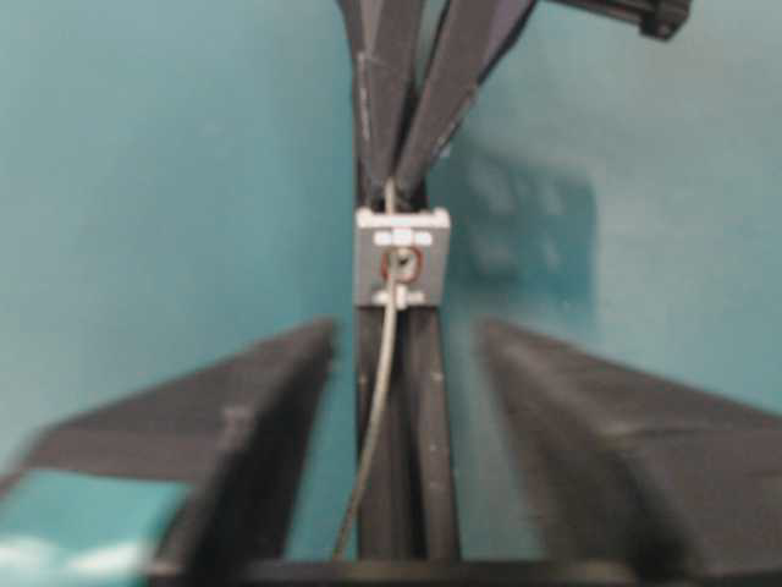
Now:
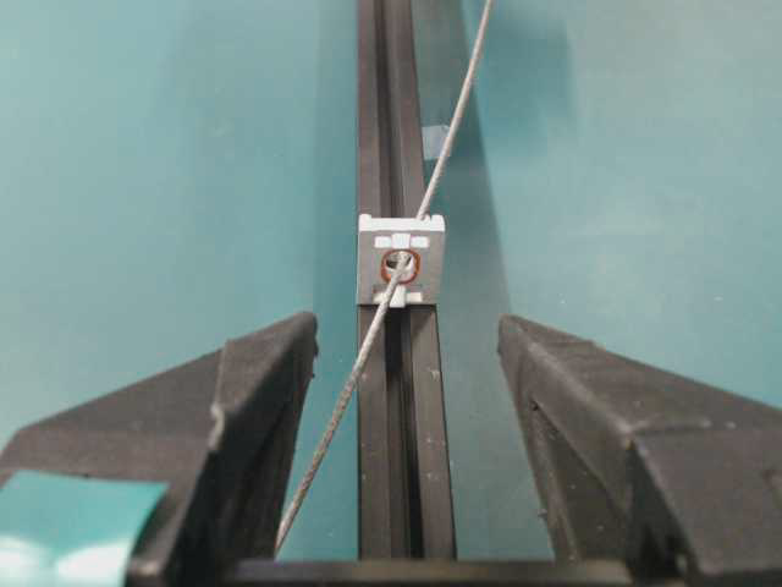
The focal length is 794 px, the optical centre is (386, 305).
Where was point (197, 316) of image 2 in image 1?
[188, 316]
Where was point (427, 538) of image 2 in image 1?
[431, 550]
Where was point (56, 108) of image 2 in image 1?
[43, 102]
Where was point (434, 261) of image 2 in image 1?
[437, 259]
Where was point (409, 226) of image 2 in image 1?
[412, 222]
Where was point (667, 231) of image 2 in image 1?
[672, 230]
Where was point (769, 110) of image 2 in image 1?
[773, 107]
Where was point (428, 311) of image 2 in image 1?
[430, 312]
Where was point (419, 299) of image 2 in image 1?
[421, 299]
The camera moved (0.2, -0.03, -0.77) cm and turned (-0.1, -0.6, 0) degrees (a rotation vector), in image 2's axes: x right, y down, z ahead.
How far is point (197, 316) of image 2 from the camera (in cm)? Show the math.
Match in image 1: (188, 316)
Lens distortion: small
With the camera's turn undone = (188, 316) rotated by (0.1, 0.6, 0) degrees = (197, 315)
Shift in y = 315 - 316 = -1 px, too small to triangulate
Depth by eye ~ 23.5 cm
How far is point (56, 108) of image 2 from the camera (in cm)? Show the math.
Match in image 1: (43, 102)
Lens distortion: small
With the camera's turn undone = (43, 102) rotated by (0.1, 0.6, 0) degrees = (53, 101)
Shift in y = 101 - 108 = -7 px, too small to triangulate
Depth by eye ~ 29.0 cm
